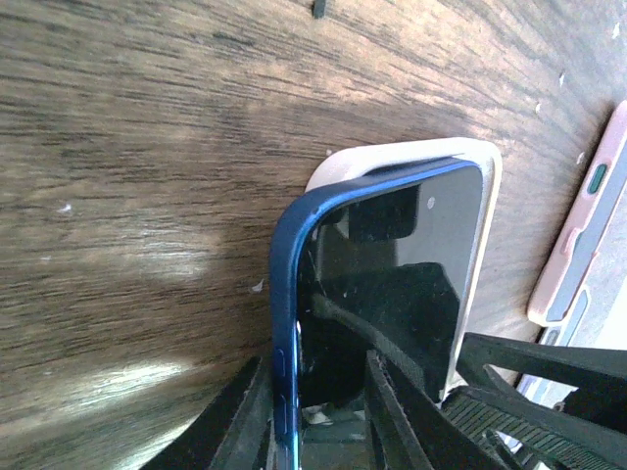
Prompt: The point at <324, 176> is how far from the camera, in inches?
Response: 3.5 in

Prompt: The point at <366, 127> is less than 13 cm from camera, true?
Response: Yes

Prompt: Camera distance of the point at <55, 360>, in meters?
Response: 0.064 m

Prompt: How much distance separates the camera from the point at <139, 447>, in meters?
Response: 0.081 m

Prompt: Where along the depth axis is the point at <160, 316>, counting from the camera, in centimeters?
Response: 7.5 cm

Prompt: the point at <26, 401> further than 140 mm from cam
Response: No

